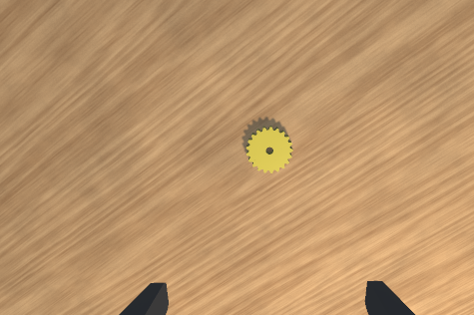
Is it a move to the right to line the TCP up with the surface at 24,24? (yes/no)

No

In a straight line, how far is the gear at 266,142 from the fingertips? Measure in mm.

183 mm

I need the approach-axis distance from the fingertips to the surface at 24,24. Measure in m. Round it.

0.19 m

